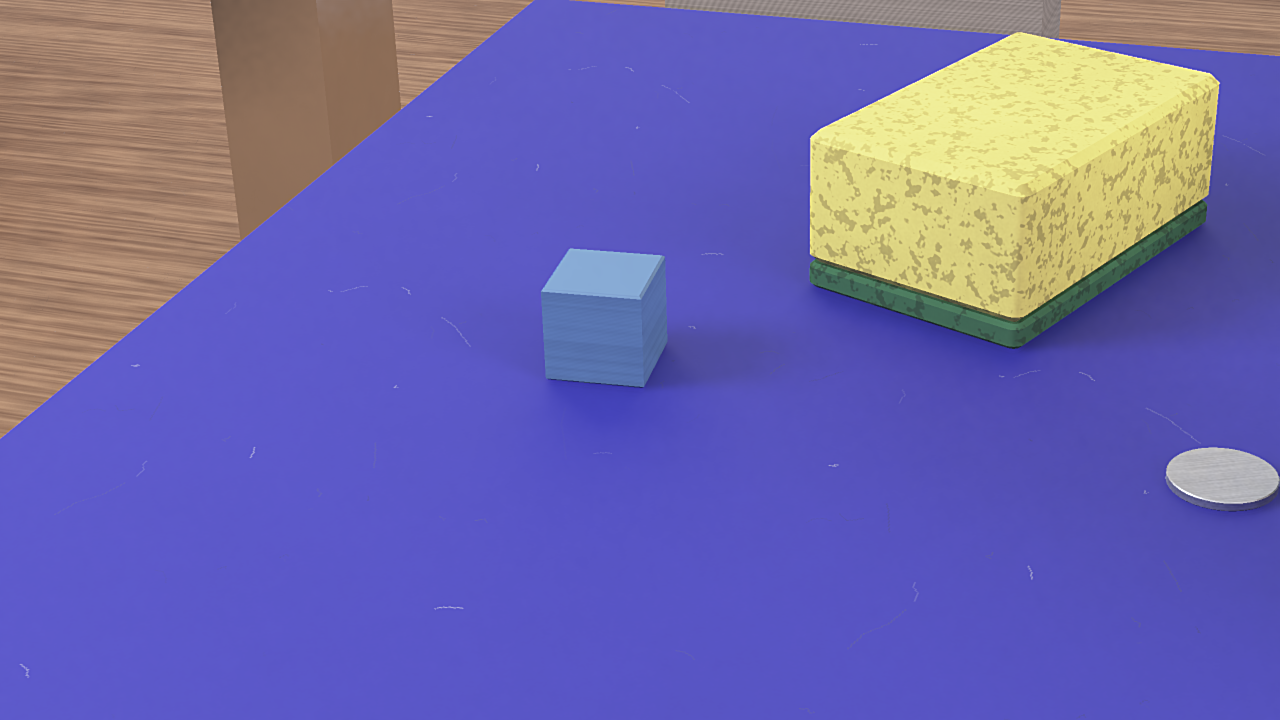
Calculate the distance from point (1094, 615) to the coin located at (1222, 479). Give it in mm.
around 52 millimeters
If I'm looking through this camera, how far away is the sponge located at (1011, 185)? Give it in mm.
around 449 millimeters
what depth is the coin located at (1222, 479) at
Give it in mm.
around 409 millimeters
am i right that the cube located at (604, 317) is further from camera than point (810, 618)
yes
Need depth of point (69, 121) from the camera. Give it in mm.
around 2420 millimeters
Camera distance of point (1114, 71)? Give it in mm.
around 506 millimeters
